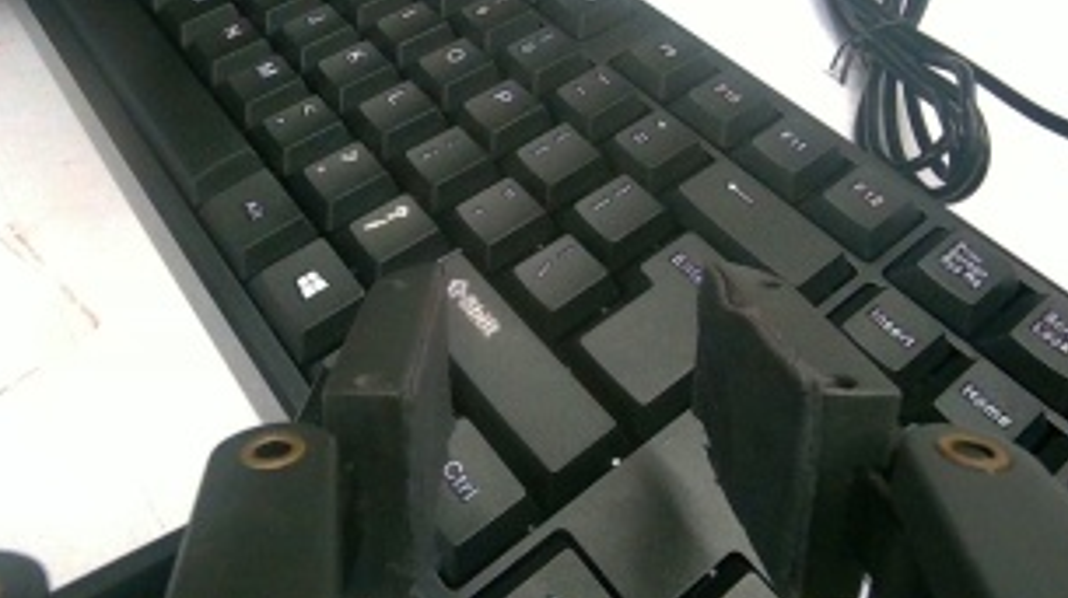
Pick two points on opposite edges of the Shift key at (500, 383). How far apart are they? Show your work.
Actual size: about 1.8 cm
Edge pixels: (466, 415), (544, 345)
Size in the image = sqrt((544 - 466)^2 + (415 - 345)^2) = 105 px
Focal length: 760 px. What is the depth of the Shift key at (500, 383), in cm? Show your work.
Depth = focal length * actual size / size in the image = 760 * 1.8 / 105 = 13.0 cm
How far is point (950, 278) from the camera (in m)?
0.139
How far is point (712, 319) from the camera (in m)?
0.094
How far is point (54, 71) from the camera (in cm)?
21.0
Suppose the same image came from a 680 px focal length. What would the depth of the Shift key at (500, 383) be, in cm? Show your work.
Depth = focal length * actual size / size in the image = 680 * 1.8 / 105 = 11.7 cm
